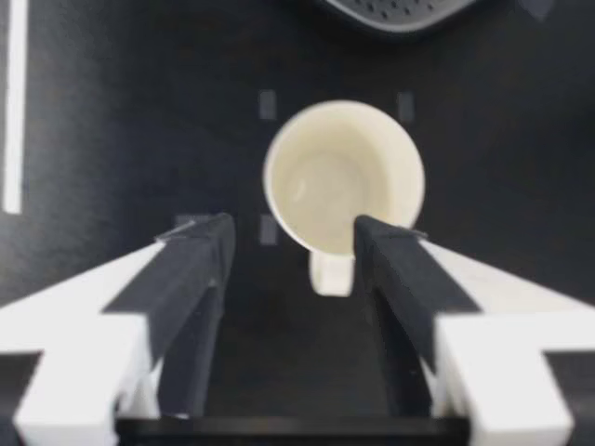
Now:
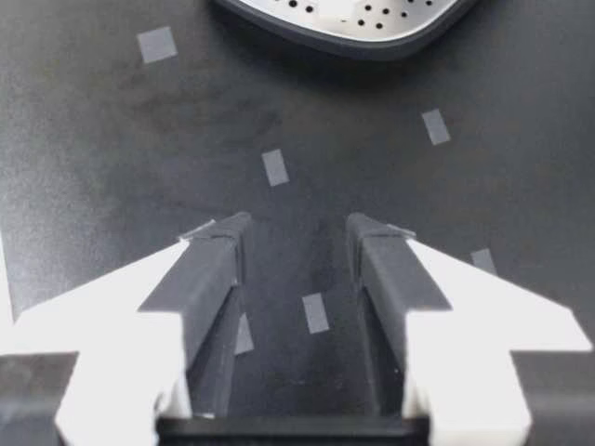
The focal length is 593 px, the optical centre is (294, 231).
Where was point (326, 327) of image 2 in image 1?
[277, 245]
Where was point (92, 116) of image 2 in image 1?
[124, 19]
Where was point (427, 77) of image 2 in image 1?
[411, 64]
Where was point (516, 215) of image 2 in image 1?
[446, 196]
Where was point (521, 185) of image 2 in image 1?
[457, 173]
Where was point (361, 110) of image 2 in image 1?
[351, 77]
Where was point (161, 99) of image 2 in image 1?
[187, 21]
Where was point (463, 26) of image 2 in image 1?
[453, 28]
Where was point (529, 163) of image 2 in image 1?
[469, 158]
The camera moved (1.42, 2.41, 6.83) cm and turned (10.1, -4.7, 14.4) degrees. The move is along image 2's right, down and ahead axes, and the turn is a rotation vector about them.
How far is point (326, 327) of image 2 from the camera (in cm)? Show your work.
Same point in image 1: (277, 245)
Lens distortion: small
With the camera's turn undone = (277, 245) rotated by (-10.1, 4.7, -14.4) degrees = (343, 348)
Parallax in y = 348 - 327 = 21 px
Pixels from centre = 348 - 231 = 117 px
Depth = (focal length * move down - pixels from centre * move ahead) / parallax = (593 * 2.41 - 117 * 6.83) / 21 = (1429.13 - 799.11) / 21 = 630.02 / 21 = 30.0 cm
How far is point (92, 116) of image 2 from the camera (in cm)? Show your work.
Same point in image 1: (124, 19)
Lens distortion: small
With the camera's turn undone = (124, 19) rotated by (-10.1, 4.7, -14.4) degrees = (149, 173)
Parallax in x = 149 - 92 = 57 px
Pixels from centre = 149 - 294 = -145 px
Depth = (focal length * move right - pixels from centre * move ahead) / parallax = (593 * 1.42 - (-145) * 6.83) / 57 = (842.06 - (-990.35)) / 57 = 1832.41 / 57 = 32.1 cm
